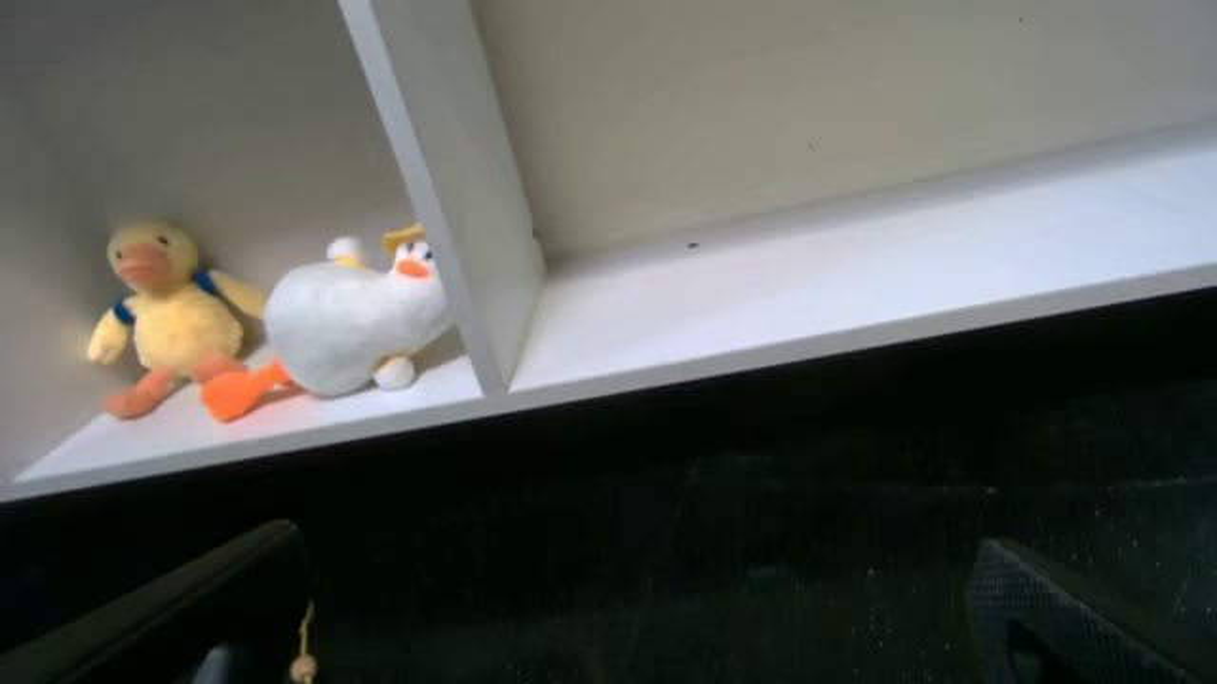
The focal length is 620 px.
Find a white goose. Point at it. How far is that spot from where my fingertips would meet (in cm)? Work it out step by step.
Where the fingertips would meet: at (607, 539), depth ≈ 9.9 cm
White goose: at (352, 323), depth ≈ 33.4 cm
Ahead = object depth - fingertip depth = 33.4 - 9.9 = 23.5 cm
Right of the fingertips ≈ -13.6 cm
Down from the fingertips ≈ -4.3 cm
Total distance = √(ahead² + right² + down²) = √(23.5² + (-13.6)² + (-4.3)²) = 27.5 cm
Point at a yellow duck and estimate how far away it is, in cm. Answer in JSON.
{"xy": [168, 314], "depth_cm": 41.8}
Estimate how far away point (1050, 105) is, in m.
0.453
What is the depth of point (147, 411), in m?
0.409
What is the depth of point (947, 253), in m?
0.351
